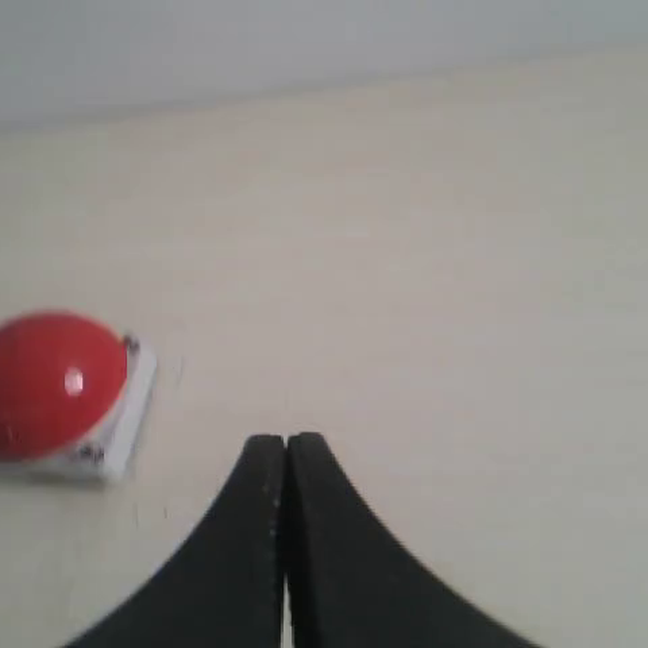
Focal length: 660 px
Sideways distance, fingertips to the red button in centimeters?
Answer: Left: 11.2 centimetres
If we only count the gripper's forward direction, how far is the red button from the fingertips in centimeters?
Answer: 19.0 centimetres
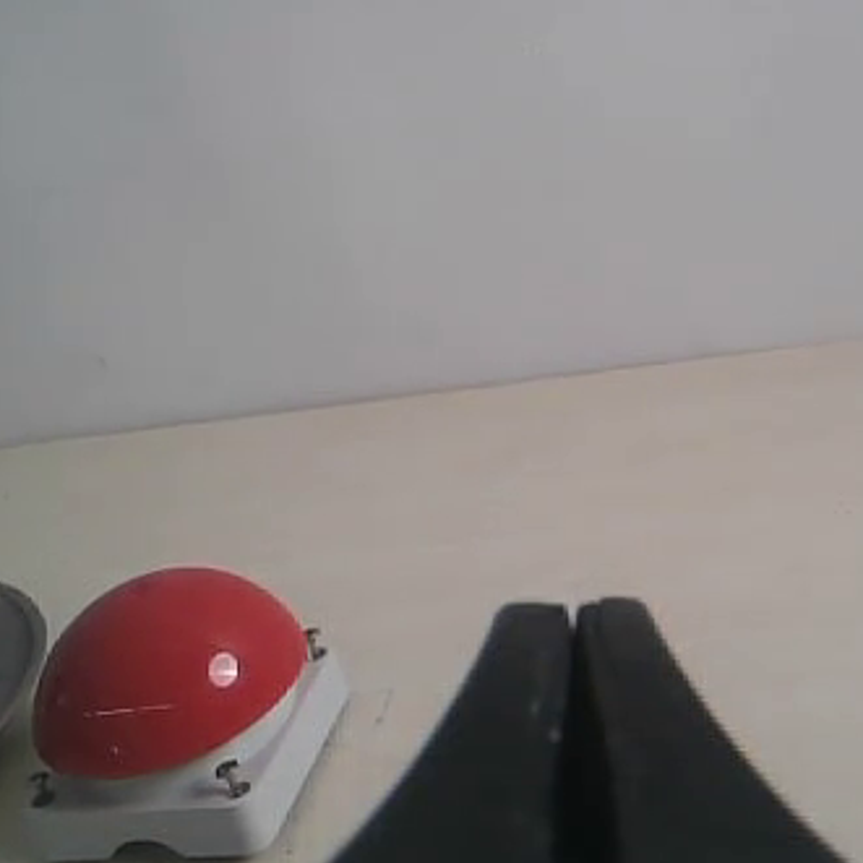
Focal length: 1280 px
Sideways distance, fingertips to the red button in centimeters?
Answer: Left: 11.9 centimetres
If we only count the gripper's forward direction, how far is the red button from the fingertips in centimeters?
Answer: 25.3 centimetres
